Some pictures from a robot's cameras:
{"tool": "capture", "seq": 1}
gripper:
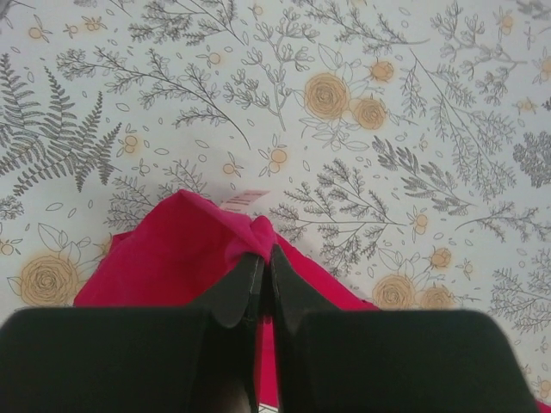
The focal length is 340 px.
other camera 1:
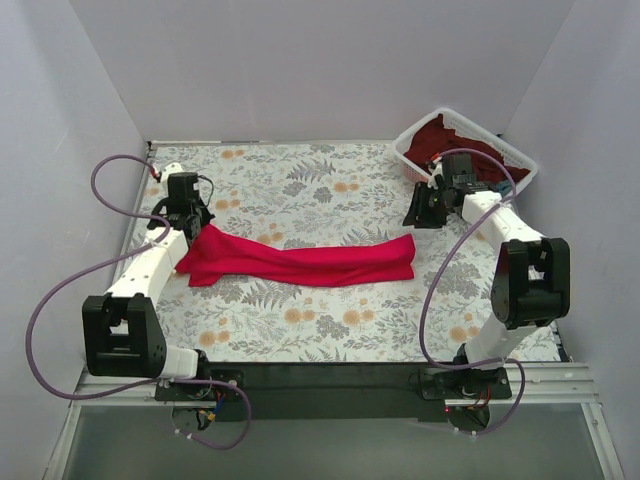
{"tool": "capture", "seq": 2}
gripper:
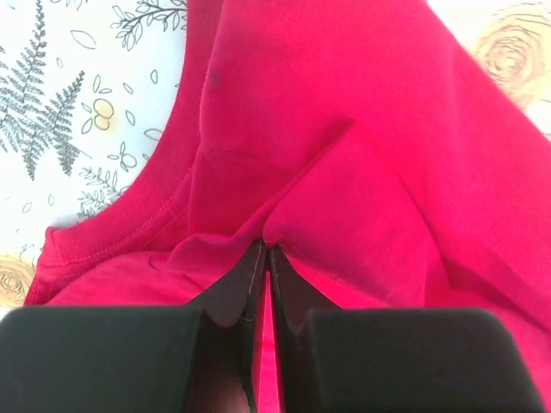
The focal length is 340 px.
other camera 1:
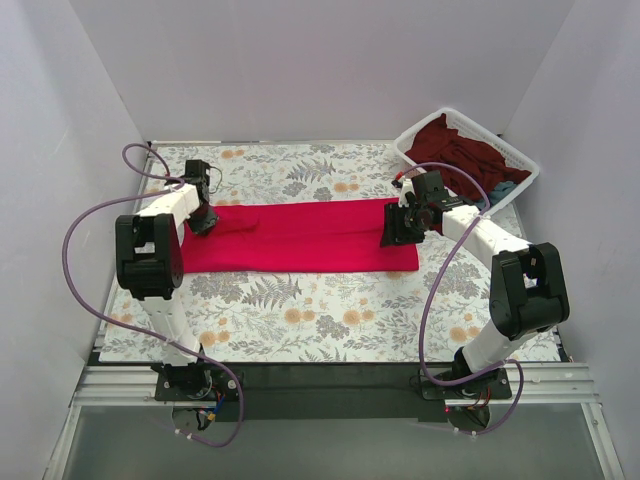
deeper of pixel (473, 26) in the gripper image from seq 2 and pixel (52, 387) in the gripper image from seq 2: pixel (473, 26) in the gripper image from seq 2
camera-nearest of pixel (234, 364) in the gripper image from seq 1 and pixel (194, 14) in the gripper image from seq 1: pixel (234, 364) in the gripper image from seq 1
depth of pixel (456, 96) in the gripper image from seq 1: 30.0 centimetres
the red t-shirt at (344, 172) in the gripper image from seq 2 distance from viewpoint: 13.4 centimetres
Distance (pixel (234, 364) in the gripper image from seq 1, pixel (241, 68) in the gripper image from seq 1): 26.1 centimetres
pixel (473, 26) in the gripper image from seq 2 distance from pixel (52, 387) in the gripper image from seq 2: 15.4 centimetres
